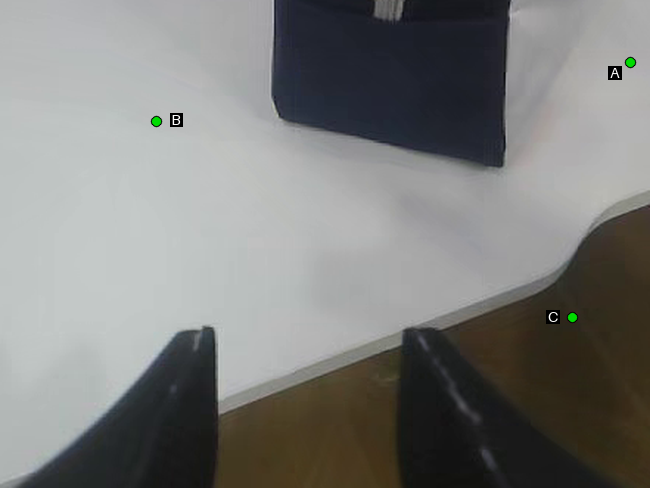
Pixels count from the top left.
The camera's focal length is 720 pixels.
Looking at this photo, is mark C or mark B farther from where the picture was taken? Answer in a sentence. Of the pair mark C and mark B, the one farther out is mark C.
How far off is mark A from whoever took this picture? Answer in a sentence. Mark A lies at roughly 479 mm from the camera.
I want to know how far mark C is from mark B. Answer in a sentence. Taking depth into account, mark C and mark B are 986 mm apart.
